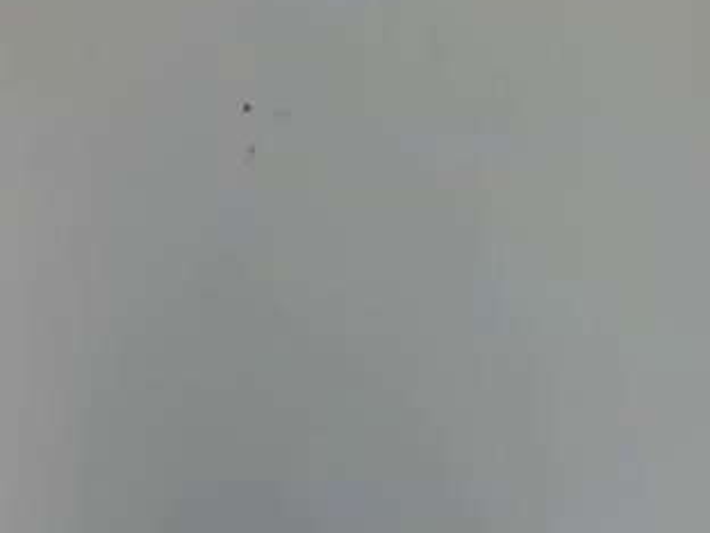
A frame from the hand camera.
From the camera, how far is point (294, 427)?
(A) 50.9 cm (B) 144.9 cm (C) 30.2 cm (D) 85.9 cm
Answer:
A
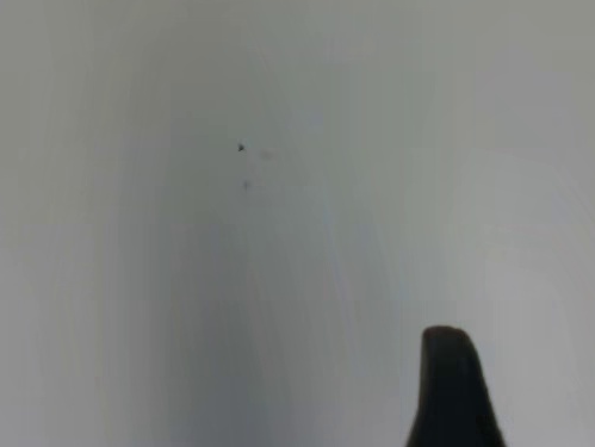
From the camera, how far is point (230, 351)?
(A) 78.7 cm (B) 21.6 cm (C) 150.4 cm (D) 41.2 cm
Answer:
D
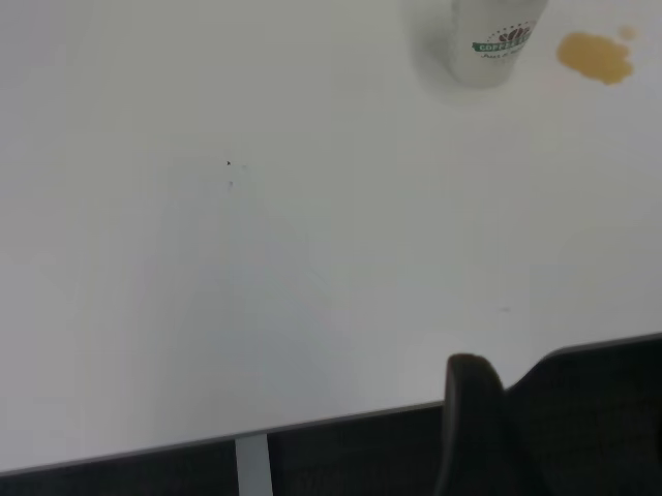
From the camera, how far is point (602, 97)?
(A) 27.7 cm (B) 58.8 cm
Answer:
B
